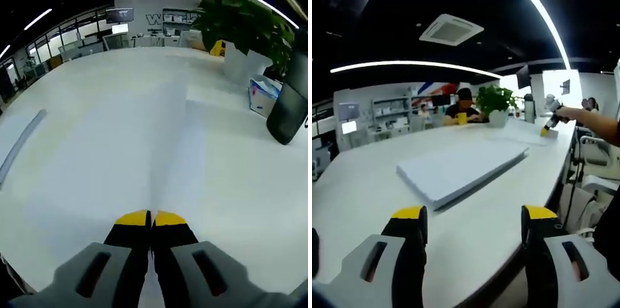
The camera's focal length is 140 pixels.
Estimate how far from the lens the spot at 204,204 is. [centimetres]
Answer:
12.5
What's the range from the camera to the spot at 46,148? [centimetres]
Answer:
17.9
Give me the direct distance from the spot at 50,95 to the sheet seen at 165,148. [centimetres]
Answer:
44.4
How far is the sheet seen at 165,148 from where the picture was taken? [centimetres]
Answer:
17.1
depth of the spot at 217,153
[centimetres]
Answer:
16.4
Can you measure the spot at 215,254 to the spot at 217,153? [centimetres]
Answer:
13.9
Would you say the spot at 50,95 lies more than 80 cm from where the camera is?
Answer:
No
